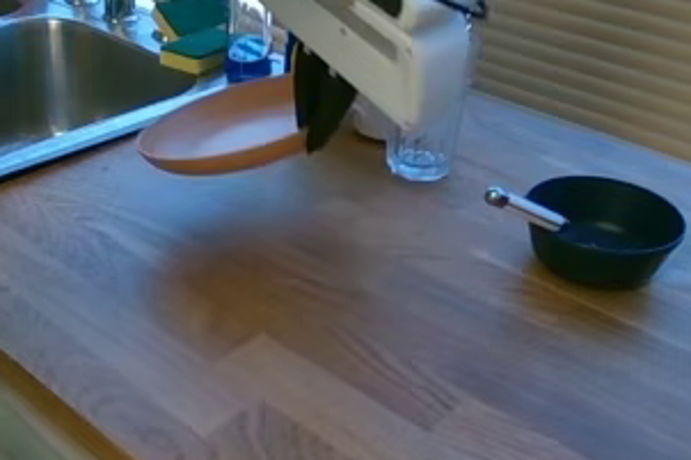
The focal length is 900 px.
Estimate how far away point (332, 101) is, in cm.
64.9
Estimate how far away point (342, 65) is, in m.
0.608
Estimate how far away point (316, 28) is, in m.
0.612
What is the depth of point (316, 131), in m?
0.677
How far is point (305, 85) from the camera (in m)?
0.663
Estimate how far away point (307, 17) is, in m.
0.615
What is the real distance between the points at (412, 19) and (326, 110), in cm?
14.8
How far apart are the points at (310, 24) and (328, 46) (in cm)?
2.1
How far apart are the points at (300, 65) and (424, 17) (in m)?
0.153
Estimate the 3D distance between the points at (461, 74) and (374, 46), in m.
0.057
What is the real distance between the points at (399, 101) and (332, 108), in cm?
8.9
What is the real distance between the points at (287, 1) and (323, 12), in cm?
3.8
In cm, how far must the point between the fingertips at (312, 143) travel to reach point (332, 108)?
5.4
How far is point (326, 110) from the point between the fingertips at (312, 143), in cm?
5.4
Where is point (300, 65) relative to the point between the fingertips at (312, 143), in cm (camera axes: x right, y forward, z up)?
-1.1, -5.0, 5.1
